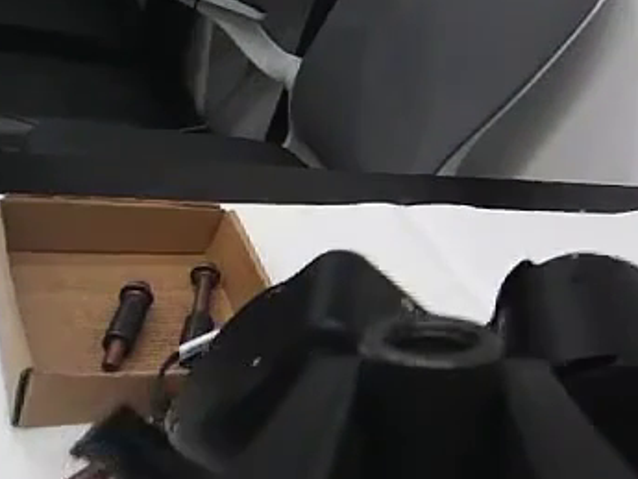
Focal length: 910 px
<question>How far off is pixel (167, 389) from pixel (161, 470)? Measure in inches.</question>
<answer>roughly 6.5 in</answer>
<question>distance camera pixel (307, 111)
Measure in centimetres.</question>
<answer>141.5 cm.</answer>
